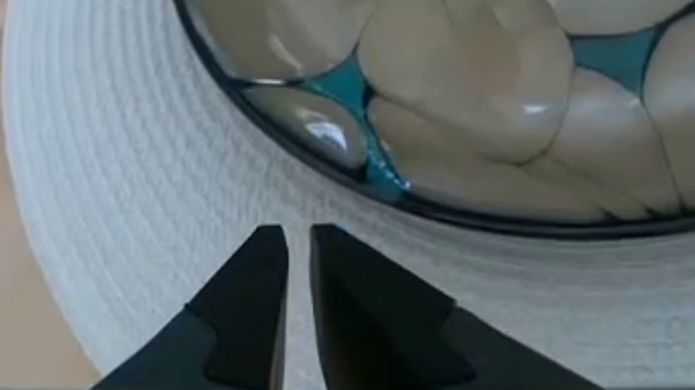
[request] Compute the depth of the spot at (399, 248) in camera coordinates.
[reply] 17.7 centimetres
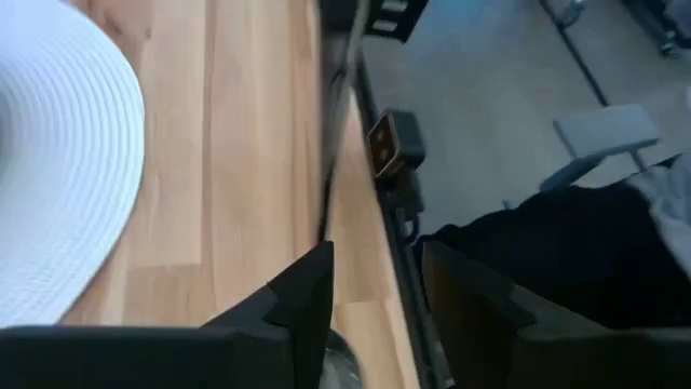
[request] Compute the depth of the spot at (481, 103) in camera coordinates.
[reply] 152.2 centimetres
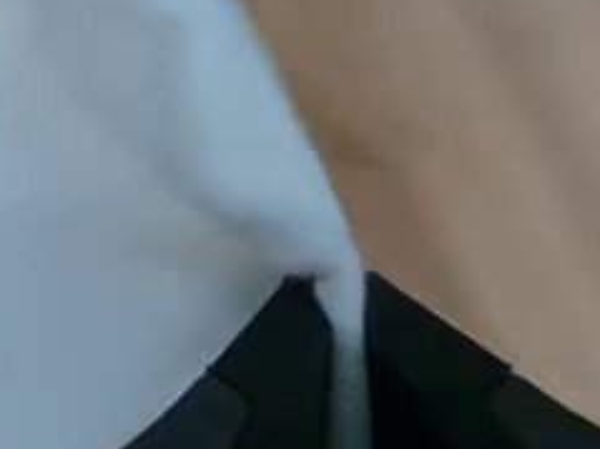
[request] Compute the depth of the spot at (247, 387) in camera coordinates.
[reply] 7.2 centimetres
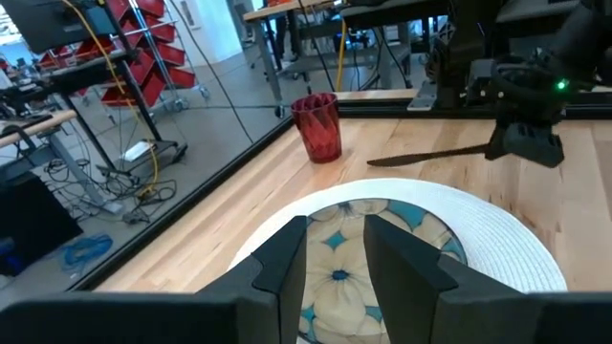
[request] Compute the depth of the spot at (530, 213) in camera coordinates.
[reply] 37.6 centimetres
